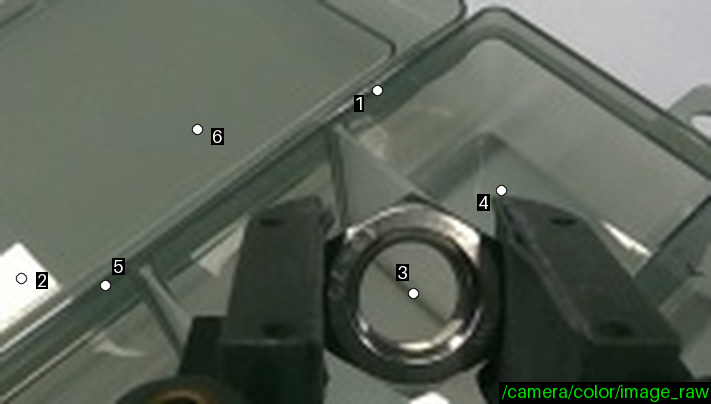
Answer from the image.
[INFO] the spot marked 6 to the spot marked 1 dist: 6.4 cm
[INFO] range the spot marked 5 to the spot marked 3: 7.0 cm
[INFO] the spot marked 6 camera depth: 22.8 cm
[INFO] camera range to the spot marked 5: 15.8 cm
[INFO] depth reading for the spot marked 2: 20.6 cm
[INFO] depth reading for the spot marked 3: 19.6 cm
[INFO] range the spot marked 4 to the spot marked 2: 11.8 cm
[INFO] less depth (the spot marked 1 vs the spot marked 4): the spot marked 1
